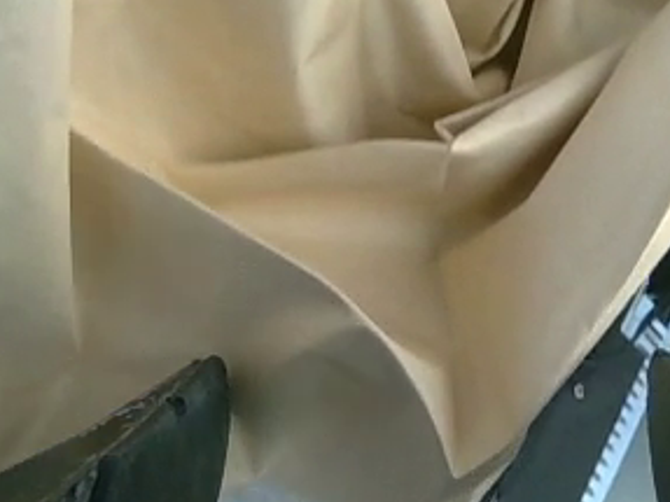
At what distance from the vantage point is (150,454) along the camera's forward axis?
10.9 cm

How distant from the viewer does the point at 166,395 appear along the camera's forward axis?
123 mm

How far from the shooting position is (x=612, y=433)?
544 mm

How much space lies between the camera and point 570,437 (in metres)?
0.53

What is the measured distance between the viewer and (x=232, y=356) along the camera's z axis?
0.15 meters

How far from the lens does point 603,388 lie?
0.55 meters

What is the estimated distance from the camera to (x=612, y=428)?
0.55 m

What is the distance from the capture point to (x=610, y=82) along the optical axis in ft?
0.47

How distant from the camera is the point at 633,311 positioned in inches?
23.12
